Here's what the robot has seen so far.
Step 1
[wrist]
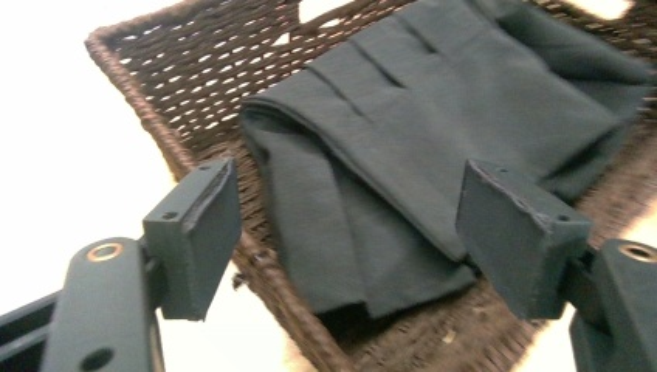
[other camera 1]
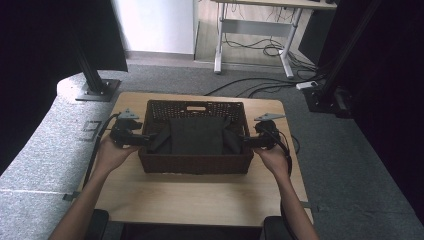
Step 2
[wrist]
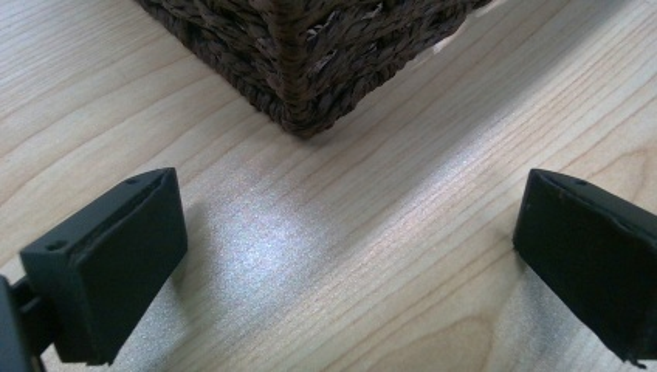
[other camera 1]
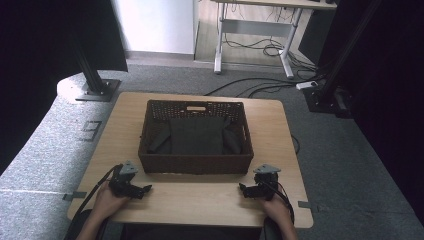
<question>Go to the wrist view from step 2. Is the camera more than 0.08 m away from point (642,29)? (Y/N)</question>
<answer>Y.</answer>
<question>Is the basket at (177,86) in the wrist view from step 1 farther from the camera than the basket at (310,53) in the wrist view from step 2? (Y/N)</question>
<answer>Y.</answer>
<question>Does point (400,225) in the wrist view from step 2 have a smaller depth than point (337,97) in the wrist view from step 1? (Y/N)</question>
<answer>Y.</answer>
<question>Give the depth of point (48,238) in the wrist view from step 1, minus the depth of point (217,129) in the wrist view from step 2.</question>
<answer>0.146 m.</answer>
